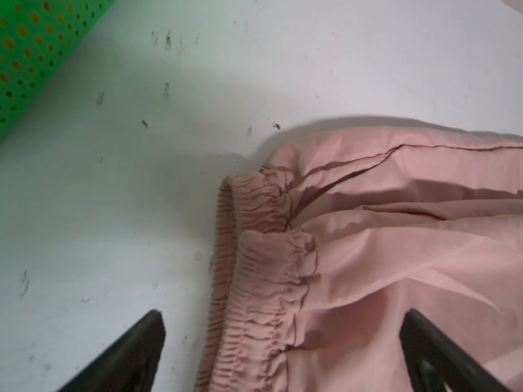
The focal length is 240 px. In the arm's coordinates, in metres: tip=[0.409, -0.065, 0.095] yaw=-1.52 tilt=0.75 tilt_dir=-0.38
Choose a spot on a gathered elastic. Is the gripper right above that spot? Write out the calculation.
Gathered elastic: pixel (255, 309)
Spot straight below the gripper: (244, 292)
Gap right in the image ≈ 0.007 m
Gap up in the image ≈ -0.009 m
Image right, in the arm's axes = (cos(yaw), sin(yaw)) = (cos(-1.52), sin(-1.52)) = (0.051, -0.999)
Image up, in the arm's axes = (-sin(yaw), cos(yaw)) = (0.999, 0.051)
Move = gap right × image right + gap up × image up = 0.007 × (0.051, -0.999) + (-0.009) × (0.999, 0.051) = (-0.009, -0.007) m
Target = tip + move = (0.409, -0.065) + (-0.009, -0.007) = (0.400, -0.072) m
Distance to move = √((-0.009)² + (-0.007)²) = 0.011 m
Lined up (within 0.02 m)? 0.011 < 0.02, so yes
